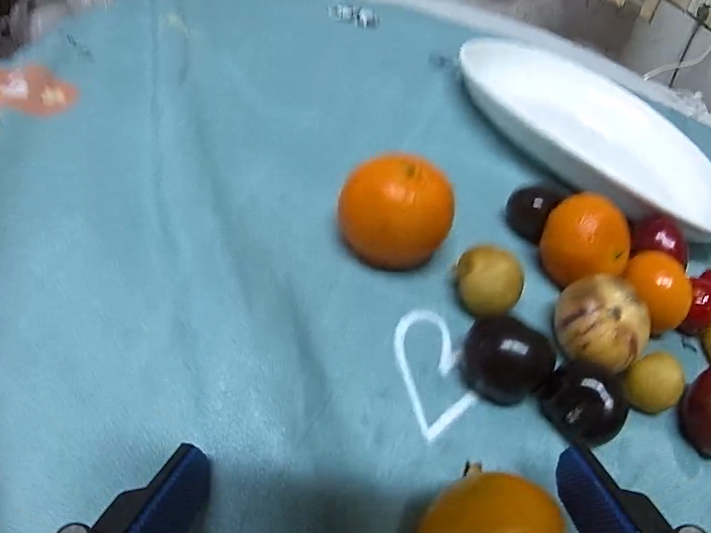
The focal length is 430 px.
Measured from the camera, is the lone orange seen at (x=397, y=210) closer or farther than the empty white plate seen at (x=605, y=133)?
closer
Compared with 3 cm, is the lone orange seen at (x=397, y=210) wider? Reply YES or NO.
YES.
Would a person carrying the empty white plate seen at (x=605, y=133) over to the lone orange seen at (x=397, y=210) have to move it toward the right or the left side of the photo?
left
